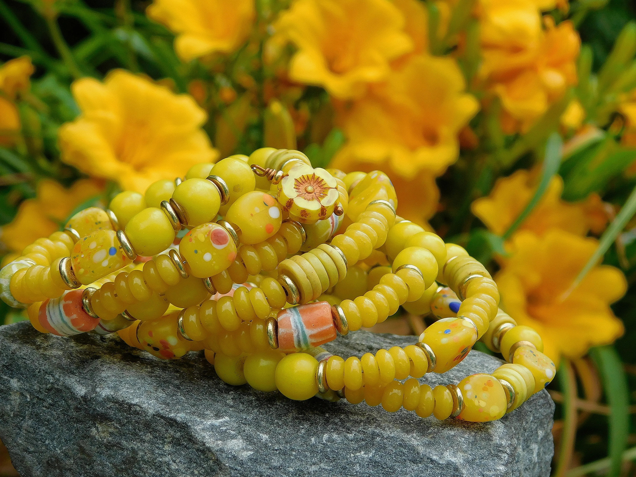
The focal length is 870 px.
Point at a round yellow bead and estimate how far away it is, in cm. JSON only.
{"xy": [150, 232], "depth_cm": 18.0}
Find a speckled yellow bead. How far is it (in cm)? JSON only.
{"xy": [450, 341], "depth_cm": 18.2}
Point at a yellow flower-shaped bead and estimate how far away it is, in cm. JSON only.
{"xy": [308, 194], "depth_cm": 18.3}
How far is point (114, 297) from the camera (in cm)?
18.7
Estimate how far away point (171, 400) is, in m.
0.188
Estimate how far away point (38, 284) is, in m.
0.191
